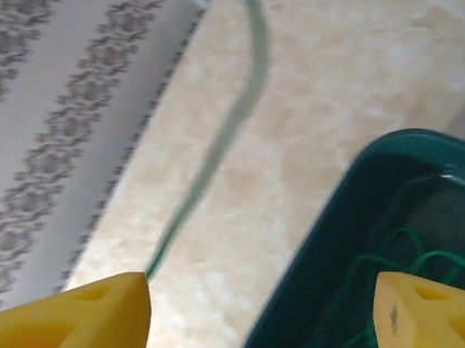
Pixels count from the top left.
**How far forward must the end effector still travel before its fingertips draw even with the dark teal bin @ (421, 189)? Roughly is fine.**
About 22 cm

**In which lateral direction, left or right, does the dark teal bin @ (421, 189) sit relative to the gripper?**
Right

